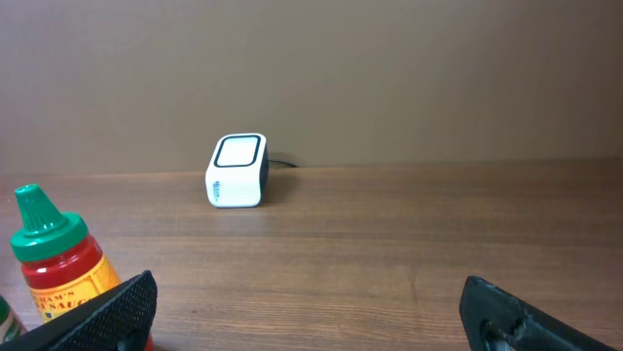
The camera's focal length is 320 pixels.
Before approaching the bottle at <16, 327>, the arm must first move 243 mm to the left and 152 mm down.
In this image, the depth of the bottle at <16, 327> is roughly 260 mm.
